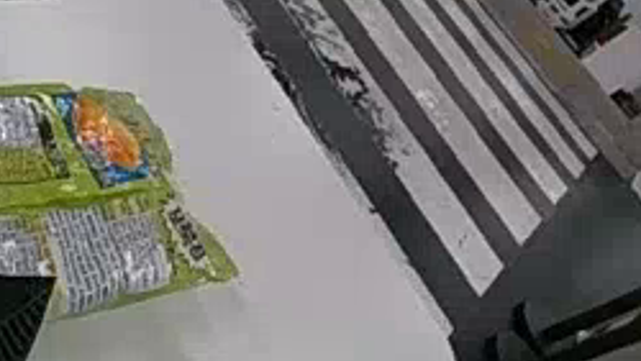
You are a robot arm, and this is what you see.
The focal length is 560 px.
The spot at pixel x=226, y=121 and the spot at pixel x=516, y=198: which of them is farther from the lens? the spot at pixel x=516, y=198
The spot at pixel x=639, y=162 and the spot at pixel x=452, y=37: which of them is farther from the lens? the spot at pixel x=639, y=162
The spot at pixel x=411, y=67 and the spot at pixel x=224, y=354: which of them is farther from the lens? the spot at pixel x=411, y=67
depth from camera for the spot at pixel x=273, y=16
Report lengths in meters. 2.45 meters
